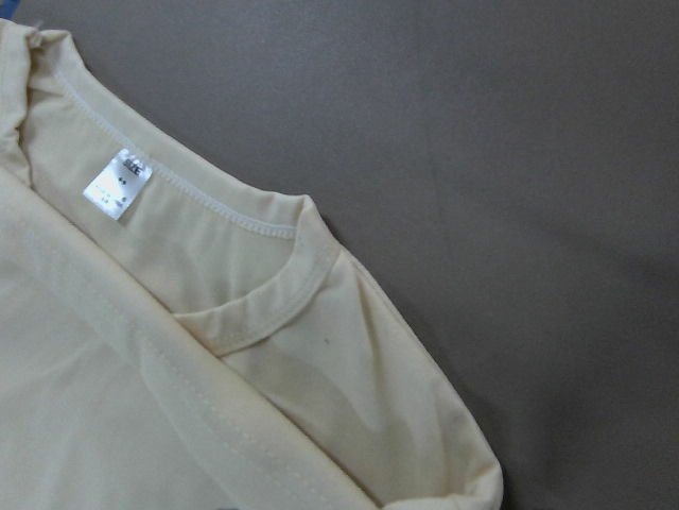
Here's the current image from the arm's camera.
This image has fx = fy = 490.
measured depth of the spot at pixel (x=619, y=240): 15.3 cm
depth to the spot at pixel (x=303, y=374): 17.7 cm
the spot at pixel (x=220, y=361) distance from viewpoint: 18.6 cm
